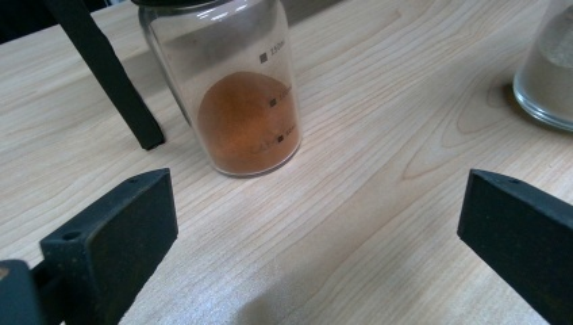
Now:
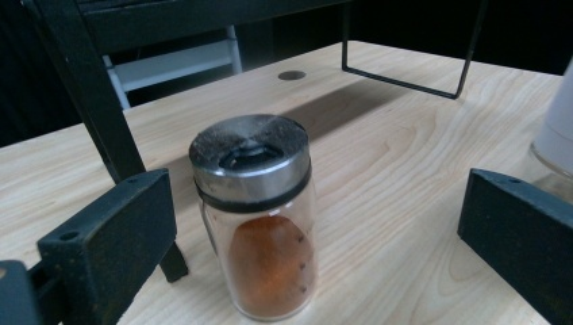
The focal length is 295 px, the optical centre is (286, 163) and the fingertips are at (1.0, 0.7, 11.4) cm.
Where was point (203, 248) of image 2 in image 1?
[180, 121]
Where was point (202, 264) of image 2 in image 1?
[179, 134]
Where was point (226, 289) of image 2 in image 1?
[202, 151]
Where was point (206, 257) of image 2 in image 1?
[183, 128]
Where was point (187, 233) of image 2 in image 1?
[165, 112]
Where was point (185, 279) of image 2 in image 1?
[162, 147]
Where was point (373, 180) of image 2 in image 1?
[378, 46]
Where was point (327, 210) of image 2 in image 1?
[320, 77]
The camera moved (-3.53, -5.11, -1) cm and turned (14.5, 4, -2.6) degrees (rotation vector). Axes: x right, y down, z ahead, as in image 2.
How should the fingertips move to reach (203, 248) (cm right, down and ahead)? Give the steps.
In image 1: (180, 121)
Lens distortion: small
Without the rotation = (180, 121) rotated by (-14.5, -4, 2.6) degrees = (157, 191)
Parallax in y = 191 - 248 = -57 px
Pixels from centre = 191 - 163 = 28 px
Depth = (focal length * move down - pixels from centre * move ahead) / parallax = (295 * (-5.11) - 28 * (-1)) / (-57) = (-1507.45 - (-28)) / (-57) = -1479.45 / (-57) = 26.0 cm
Right of the camera = (x - centre x) * depth / focal length = (203 - 286) * 26.0 / 295 = -7.3 cm
Down from the camera = (y - centre y) * depth / focal length = (248 - 163) * 26.0 / 295 = 7.5 cm
Offset = (right, down, depth) - fingertips = (-7.3, 7.5, 26.0) - (1.0, 0.7, 11.4) = (-8.3, 6.8, 14.6) cm
Would the fingertips close on that exact spot? no
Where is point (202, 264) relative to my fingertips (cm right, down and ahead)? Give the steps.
In image 1: (179, 134)
Lens distortion: small
Without the rotation = (179, 134) rotated by (-14.5, -4, 2.6) degrees = (154, 204)
Parallax in y = 204 - 264 = -60 px
Pixels from centre = 204 - 163 = 41 px
Depth = (focal length * move down - pixels from centre * move ahead) / parallax = (295 * (-5.11) - 41 * (-1)) / (-60) = (-1507.45 - (-41)) / (-60) = -1466.45 / (-60) = 24.4 cm
Right of the camera ~ -7.1 cm
Down from the camera ~ 8.5 cm
Offset = (right, down, depth) - fingertips = (-7.1, 8.5, 24.4) - (1.0, 0.7, 11.4) = (-8.1, 7.8, 13.0) cm
Would the fingertips close on that exact spot? no
